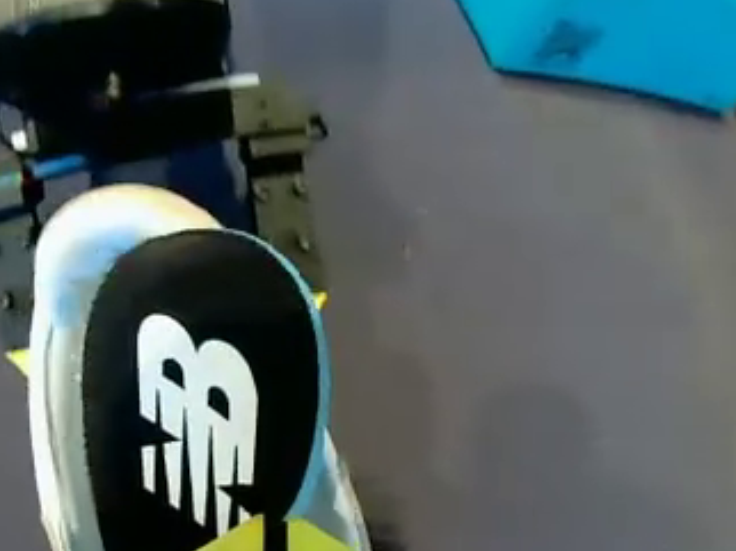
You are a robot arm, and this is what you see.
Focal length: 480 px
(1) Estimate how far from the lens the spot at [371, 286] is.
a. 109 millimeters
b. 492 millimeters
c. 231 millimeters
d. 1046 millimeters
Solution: c
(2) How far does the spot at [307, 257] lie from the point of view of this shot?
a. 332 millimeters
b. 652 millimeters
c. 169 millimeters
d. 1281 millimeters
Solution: c
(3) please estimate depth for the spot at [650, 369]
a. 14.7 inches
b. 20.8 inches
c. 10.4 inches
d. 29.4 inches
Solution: c
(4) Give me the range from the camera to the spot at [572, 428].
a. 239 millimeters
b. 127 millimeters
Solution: a
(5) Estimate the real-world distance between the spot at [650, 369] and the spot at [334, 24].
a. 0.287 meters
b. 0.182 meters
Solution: a
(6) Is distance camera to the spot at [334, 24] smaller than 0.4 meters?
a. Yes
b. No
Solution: a
